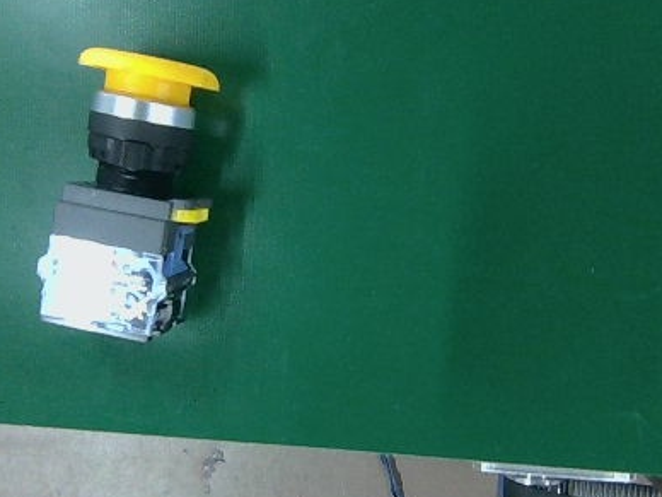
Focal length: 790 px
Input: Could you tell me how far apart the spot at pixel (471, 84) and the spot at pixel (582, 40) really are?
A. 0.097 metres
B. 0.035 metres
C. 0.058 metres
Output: B.
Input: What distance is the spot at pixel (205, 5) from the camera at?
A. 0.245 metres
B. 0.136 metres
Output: A.
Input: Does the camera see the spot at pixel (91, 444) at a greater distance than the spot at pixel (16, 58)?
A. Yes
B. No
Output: A.
